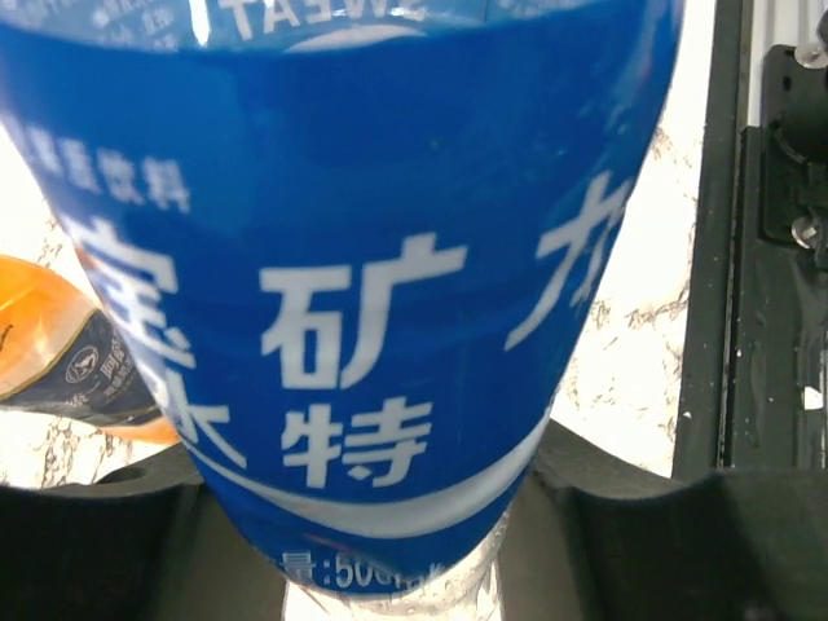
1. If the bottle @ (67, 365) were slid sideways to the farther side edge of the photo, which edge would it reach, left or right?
Right
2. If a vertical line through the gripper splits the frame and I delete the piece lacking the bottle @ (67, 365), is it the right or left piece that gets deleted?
Right
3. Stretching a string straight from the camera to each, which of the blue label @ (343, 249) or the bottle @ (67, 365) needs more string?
The bottle
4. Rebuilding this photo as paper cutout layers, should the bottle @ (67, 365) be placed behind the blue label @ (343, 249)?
Yes
